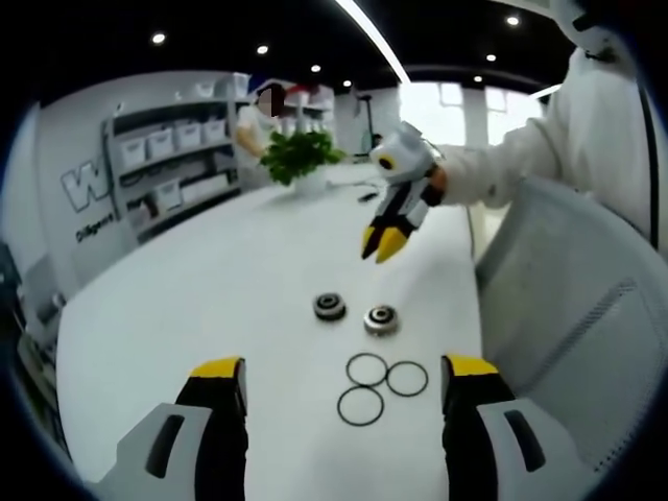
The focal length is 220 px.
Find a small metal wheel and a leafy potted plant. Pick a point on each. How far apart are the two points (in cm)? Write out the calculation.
Small metal wheel: pixel (328, 305), depth ≈ 28.2 cm
Leafy potted plant: pixel (293, 159), depth ≈ 80.3 cm
Offset in the image plane ≈ 47.3 cm
Depth offset = 80.3 - 28.2 = 52.1 cm
Total distance = √(offset in the image plane² + depth offset²) = √(47.3² + 52.1²) = 70.4 cm
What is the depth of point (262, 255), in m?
0.47
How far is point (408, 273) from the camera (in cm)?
35.7
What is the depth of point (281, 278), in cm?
38.4
